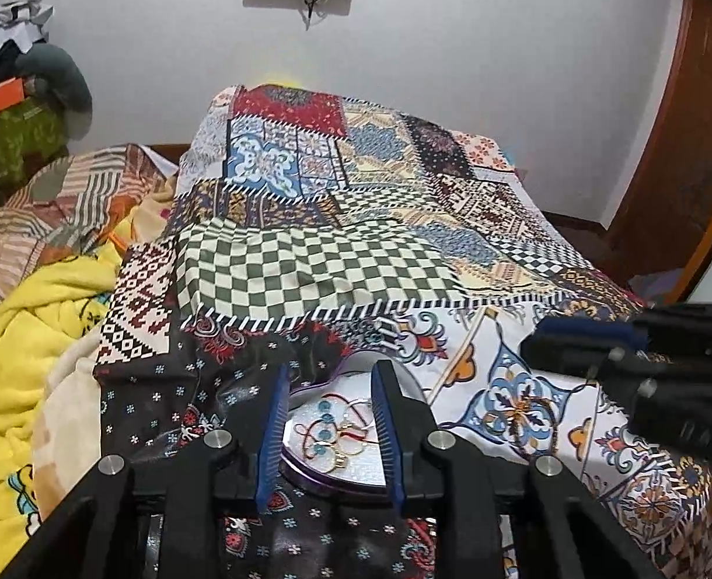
What depth does the camera see the patchwork bedspread seen at (319,268) at?
A) 317 millimeters
B) 215 millimeters
Answer:
A) 317 millimeters
Estimate depth: the spot at pixel (393,268).
A) 80 millimeters
B) 161 millimeters
C) 647 millimeters
D) 322 millimeters
Answer:
D) 322 millimeters
how far away is the heart-shaped tin seen at (331,481) from the camera in this shot
A) 168 millimeters
B) 100 millimeters
Answer:
A) 168 millimeters
